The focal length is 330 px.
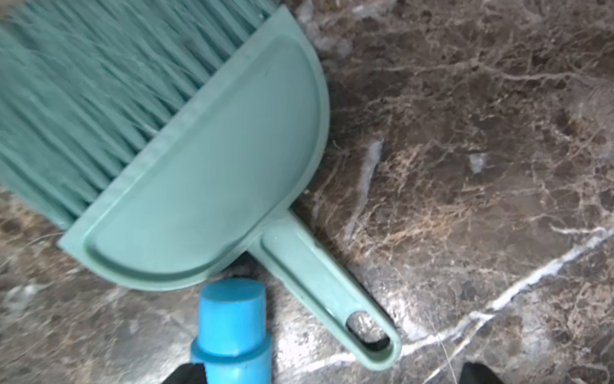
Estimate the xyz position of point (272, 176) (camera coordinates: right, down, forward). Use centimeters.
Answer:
(-1.4, -0.6, 13.9)

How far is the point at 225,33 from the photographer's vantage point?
130 mm

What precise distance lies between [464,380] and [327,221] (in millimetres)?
76

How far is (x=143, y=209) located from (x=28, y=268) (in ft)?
0.19

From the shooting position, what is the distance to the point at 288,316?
6.01 inches

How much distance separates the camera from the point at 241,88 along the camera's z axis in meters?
0.13

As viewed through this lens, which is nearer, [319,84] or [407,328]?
[319,84]

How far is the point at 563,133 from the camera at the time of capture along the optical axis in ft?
0.46

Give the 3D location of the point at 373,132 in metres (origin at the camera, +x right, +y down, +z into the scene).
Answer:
(0.029, -0.024, 0.140)

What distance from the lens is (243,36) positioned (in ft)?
0.42

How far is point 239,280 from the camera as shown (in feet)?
0.46

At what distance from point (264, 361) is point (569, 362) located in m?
0.15

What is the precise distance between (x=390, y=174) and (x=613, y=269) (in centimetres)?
11.6

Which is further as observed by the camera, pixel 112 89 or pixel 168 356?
pixel 168 356

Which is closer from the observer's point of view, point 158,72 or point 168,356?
point 158,72

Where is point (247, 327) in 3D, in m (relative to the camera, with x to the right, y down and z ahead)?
(-0.022, 0.048, 0.129)

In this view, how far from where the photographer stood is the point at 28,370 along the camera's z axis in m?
0.16

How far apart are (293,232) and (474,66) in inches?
3.95

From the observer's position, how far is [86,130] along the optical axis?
0.447 feet

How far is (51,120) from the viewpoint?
13.6 centimetres

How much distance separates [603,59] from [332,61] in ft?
0.39
